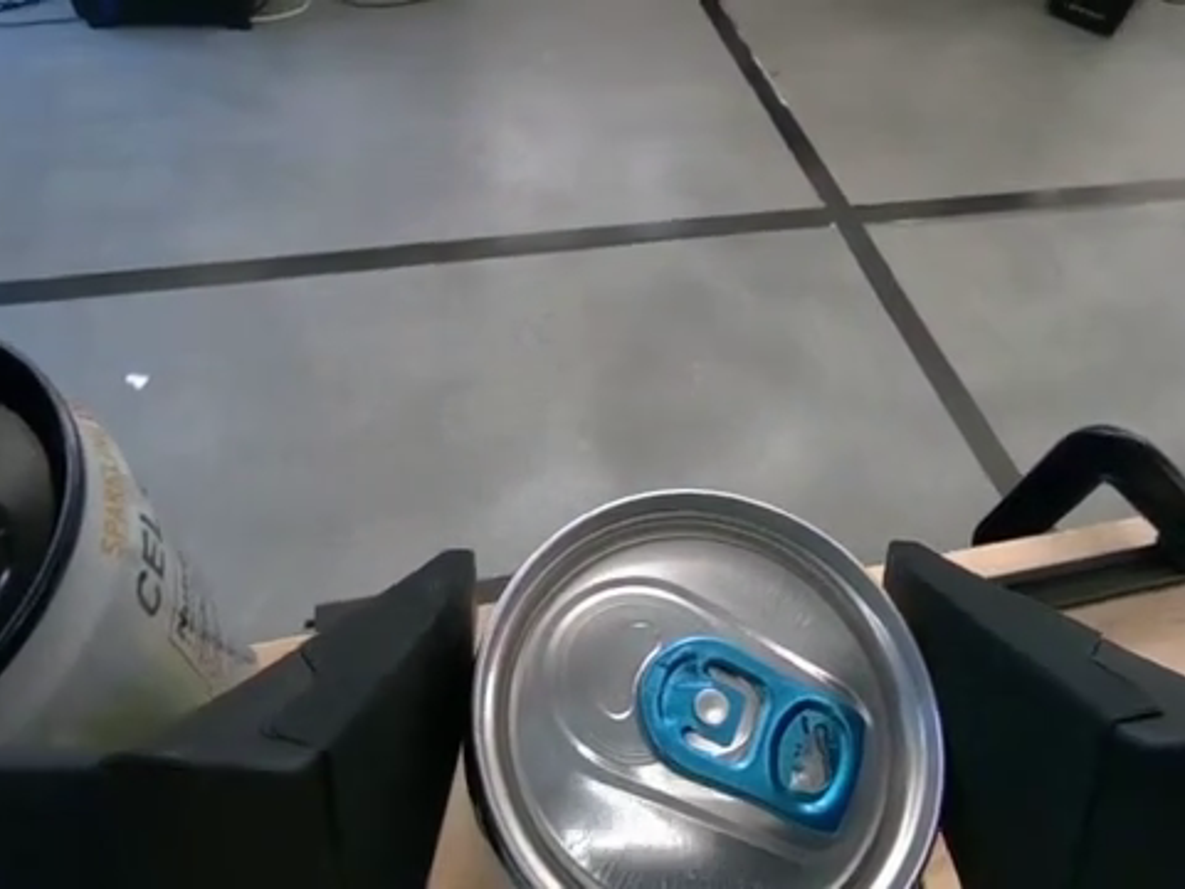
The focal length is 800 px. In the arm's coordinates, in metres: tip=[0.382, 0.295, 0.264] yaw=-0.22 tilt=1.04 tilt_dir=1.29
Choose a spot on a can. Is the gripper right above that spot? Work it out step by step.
Can: at (704, 705)
Going straight down, the gripper lands at: (671, 590)
Error right in the image ~ 0.001 m
Error up in the image ~ -0.019 m
Image right, in the arm's axes = (cos(yaw), sin(yaw)) = (cos(-0.22), sin(-0.22)) = (0.976, -0.218)
Image up, in the arm's axes = (-sin(yaw), cos(yaw)) = (0.218, 0.976)
Move = error right * image right + error up * image up = 0.001 * (0.976, -0.218) + (-0.019) * (0.218, 0.976) = (-0.003, -0.019) m
Target = tip + move = (0.382, 0.295) + (-0.003, -0.019) = (0.379, 0.276) m
Distance to move = sqrt((-0.003)**2 + (-0.019)**2) = 0.019 m
Lined up (within 0.02 m)? 0.019 < 0.02, so yes
